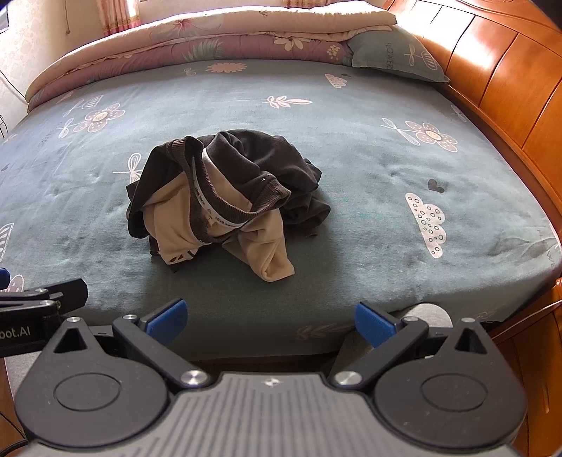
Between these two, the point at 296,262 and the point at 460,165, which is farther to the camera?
the point at 460,165

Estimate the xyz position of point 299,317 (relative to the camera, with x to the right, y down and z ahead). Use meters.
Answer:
(0.034, 0.091, 0.305)

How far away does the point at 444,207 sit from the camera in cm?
41.1

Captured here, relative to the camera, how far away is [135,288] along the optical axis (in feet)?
1.019

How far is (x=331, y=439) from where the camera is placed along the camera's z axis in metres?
0.039

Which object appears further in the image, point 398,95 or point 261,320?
point 398,95

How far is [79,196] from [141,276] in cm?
25.2

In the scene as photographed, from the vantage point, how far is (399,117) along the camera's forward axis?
24.29 inches

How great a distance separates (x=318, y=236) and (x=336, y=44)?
3.225ft

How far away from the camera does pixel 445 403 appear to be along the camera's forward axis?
0.138ft

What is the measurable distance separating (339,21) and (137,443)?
1247 millimetres

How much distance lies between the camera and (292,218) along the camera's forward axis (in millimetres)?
338

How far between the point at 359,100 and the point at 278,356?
69.9 cm

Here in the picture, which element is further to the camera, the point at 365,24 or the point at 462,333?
the point at 365,24

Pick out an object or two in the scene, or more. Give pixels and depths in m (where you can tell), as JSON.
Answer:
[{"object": "rolled floral quilt", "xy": [218, 39], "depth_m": 0.835}, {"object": "teal pillow", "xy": [393, 56], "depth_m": 0.759}, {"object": "wooden headboard", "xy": [498, 67]}]

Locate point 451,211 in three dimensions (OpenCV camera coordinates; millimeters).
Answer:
(335, -56, 406)

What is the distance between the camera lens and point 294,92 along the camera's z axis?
66.6 cm

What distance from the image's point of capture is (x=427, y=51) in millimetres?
764
